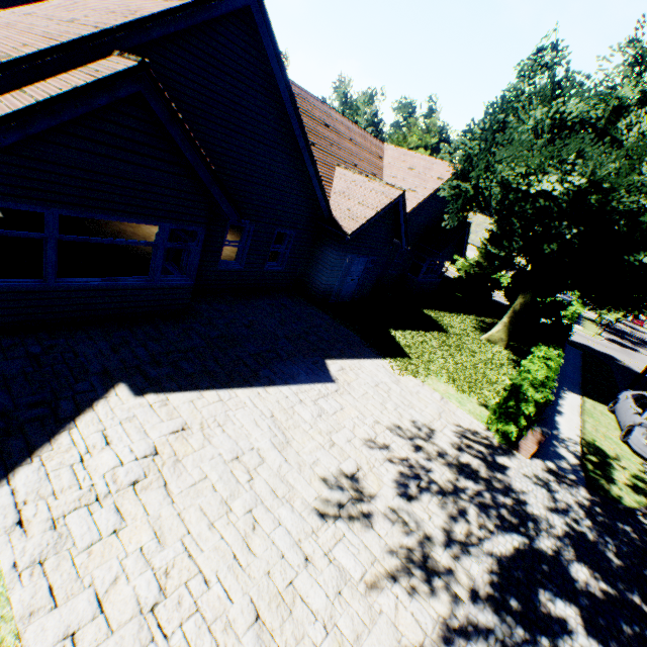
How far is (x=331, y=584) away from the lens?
4.49 metres

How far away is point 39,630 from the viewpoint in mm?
3207

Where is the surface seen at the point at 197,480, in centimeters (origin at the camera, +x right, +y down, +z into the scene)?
(-199, 249, 512)

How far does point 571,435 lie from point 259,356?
35.9 ft

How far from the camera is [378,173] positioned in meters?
18.6

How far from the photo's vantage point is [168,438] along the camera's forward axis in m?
5.59

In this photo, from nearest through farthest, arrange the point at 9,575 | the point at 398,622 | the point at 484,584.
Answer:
the point at 9,575 < the point at 398,622 < the point at 484,584

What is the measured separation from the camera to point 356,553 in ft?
16.4

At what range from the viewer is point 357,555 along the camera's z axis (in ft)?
16.3

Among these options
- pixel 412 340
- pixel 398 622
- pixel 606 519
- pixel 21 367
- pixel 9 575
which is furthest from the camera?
pixel 412 340

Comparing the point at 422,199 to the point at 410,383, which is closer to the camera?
the point at 410,383

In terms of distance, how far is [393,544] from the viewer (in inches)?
211

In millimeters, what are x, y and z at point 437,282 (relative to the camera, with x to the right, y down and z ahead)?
(8476, -3051, 24109)

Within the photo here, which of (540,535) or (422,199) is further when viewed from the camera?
(422,199)

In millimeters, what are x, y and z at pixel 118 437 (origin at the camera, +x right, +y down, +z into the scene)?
(-3345, 1858, 5285)

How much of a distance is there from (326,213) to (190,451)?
9.73m

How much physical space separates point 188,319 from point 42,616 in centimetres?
665

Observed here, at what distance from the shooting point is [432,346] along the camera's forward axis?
1415cm

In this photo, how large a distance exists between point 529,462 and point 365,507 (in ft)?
19.1

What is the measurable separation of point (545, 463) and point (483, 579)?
5057 mm

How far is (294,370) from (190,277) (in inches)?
150

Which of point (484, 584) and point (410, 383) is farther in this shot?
point (410, 383)

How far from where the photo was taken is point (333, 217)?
1259 cm
